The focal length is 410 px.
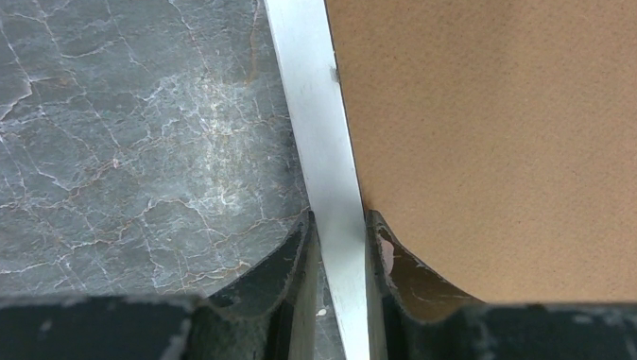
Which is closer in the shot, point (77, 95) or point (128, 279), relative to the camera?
point (77, 95)

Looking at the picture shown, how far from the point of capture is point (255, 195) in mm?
167

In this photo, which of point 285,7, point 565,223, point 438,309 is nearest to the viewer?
point 438,309

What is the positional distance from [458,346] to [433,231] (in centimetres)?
13.5

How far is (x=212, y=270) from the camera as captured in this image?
0.177m

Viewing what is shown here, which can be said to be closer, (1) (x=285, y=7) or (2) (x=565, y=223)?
(1) (x=285, y=7)

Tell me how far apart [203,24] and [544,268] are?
0.547 ft

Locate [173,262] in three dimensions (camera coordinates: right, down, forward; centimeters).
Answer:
(-6.0, 3.4, 17.5)

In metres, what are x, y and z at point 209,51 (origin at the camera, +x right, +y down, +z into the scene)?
(-0.039, -0.047, 0.149)

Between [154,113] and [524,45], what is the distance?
0.449 ft

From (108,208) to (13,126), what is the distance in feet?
0.142

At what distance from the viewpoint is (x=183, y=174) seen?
0.163m

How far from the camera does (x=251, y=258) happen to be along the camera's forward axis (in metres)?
0.176

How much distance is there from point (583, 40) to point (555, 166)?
0.156ft

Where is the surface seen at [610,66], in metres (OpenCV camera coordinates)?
(0.108, -0.042, 0.141)

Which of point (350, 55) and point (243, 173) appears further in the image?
point (243, 173)

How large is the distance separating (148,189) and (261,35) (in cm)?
7.4

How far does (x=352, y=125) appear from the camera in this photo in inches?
5.88

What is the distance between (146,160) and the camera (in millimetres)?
161

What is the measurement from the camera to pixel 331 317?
0.187 meters

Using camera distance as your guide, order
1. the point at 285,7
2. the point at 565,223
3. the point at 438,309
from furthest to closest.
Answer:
the point at 565,223
the point at 285,7
the point at 438,309

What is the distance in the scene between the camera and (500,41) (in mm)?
138

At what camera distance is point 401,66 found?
14.2 centimetres
